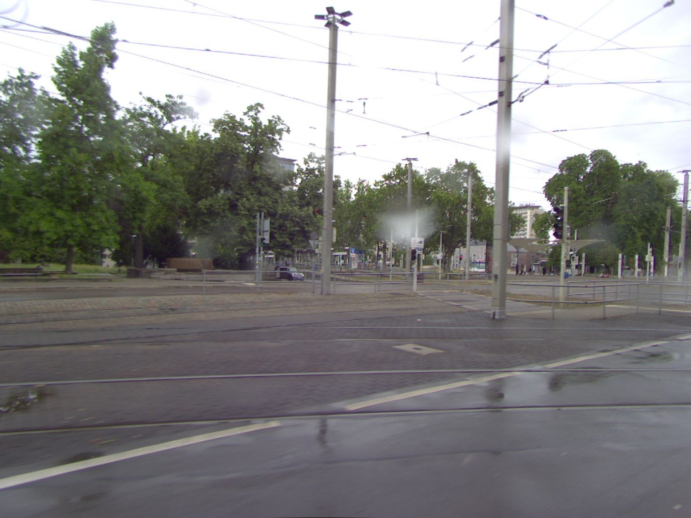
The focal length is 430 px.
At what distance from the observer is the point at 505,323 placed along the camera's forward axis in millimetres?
10630

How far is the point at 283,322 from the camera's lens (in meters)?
10.1

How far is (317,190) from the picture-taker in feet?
119

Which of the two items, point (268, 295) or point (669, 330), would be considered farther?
point (268, 295)

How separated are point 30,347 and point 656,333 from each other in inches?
480

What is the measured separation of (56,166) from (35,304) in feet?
39.5

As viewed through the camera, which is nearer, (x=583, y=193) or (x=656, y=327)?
(x=656, y=327)

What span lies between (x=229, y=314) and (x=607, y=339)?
8.65m

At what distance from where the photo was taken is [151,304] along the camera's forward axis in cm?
1315

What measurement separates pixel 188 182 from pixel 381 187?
1492 inches

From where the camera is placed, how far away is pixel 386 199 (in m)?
61.4

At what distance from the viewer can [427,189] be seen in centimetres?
5934

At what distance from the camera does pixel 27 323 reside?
952cm

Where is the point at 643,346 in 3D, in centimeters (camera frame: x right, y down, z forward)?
(548, 156, 811)

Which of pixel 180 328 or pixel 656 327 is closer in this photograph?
pixel 180 328

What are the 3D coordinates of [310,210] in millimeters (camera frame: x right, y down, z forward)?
(-2987, -3941, 36235)

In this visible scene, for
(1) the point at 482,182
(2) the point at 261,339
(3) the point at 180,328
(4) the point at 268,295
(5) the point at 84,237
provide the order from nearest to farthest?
(2) the point at 261,339
(3) the point at 180,328
(4) the point at 268,295
(5) the point at 84,237
(1) the point at 482,182

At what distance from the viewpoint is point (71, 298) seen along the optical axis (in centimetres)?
1445

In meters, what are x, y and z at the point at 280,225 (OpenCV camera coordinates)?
(-5.10, -2.50, 33.24)

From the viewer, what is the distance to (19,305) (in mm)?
11672

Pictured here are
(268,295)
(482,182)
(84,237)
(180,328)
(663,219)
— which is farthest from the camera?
(663,219)

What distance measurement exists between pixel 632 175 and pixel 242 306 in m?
84.5

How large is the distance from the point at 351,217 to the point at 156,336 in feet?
218
